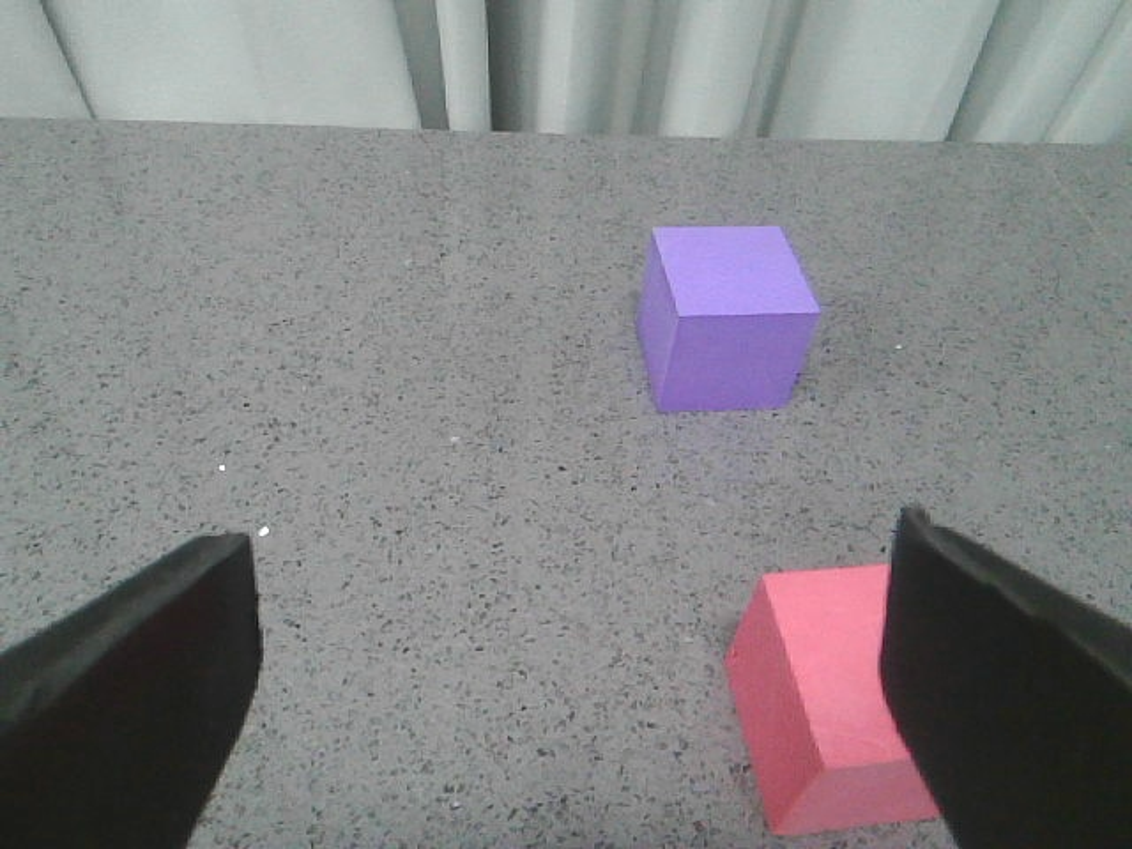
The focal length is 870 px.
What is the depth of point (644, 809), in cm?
27.7
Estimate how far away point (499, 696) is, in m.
0.299
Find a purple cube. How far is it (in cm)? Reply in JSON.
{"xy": [729, 308], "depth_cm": 35.8}
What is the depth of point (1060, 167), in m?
0.572
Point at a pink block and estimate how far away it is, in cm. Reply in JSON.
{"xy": [832, 761], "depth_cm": 23.1}
